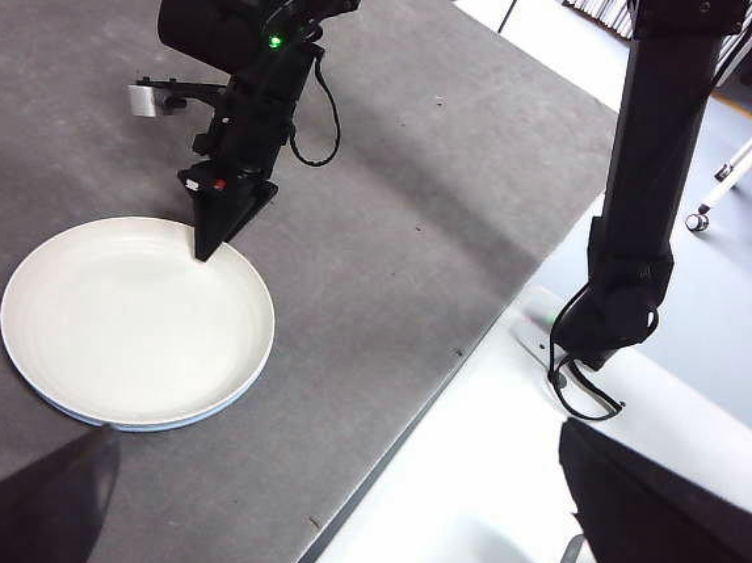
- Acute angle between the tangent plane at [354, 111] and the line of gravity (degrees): 90 deg
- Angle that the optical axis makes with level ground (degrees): 47 deg
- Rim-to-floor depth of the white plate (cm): 1.6 cm
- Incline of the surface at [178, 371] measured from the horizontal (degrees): 1 deg
